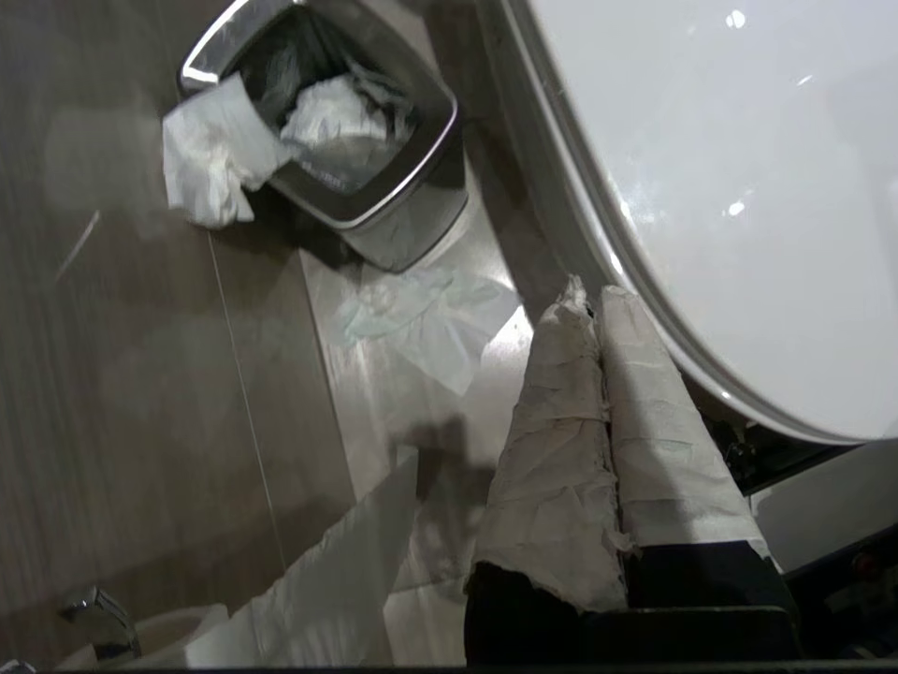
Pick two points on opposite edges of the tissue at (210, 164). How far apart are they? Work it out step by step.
Physical size ≈ 10.6 cm
Edges: (167, 196), (266, 125)
Size in pixels = sqrt((266 - 167)^2 + (196 - 125)^2) = 122 px
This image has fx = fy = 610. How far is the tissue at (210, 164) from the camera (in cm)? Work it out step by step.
Depth = focal length * physical size / size in pixels = 610 * 10.6 / 122 = 53.0 cm
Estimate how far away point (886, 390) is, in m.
0.429
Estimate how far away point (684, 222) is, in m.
0.419
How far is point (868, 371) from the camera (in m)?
0.429
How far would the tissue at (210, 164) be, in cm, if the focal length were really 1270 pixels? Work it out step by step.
Depth = focal length * physical size / size in pixels = 1270 * 10.6 / 122 = 110.3 cm
